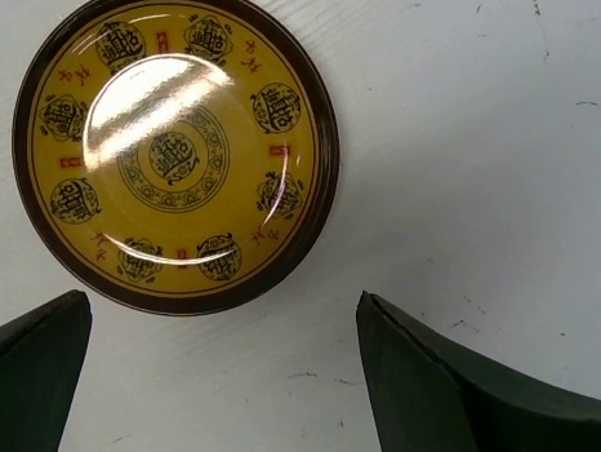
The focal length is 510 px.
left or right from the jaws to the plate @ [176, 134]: left
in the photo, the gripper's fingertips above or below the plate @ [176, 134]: below
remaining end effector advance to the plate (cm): 11.1
